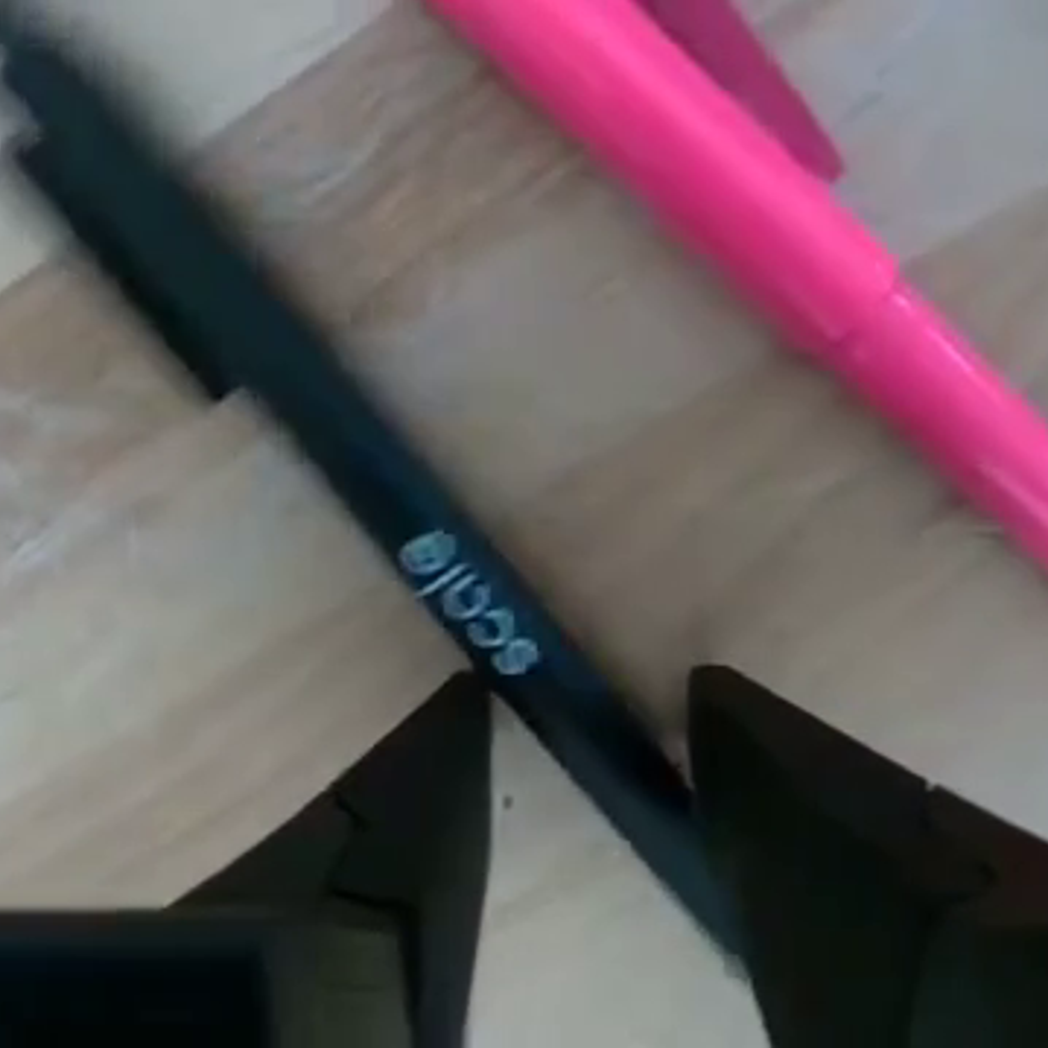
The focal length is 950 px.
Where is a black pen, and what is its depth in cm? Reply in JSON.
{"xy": [156, 234], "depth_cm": 7.4}
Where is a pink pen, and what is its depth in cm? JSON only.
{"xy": [585, 51], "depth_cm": 6.9}
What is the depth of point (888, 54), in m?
0.07
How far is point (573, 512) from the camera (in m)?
0.08
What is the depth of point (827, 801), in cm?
7.1
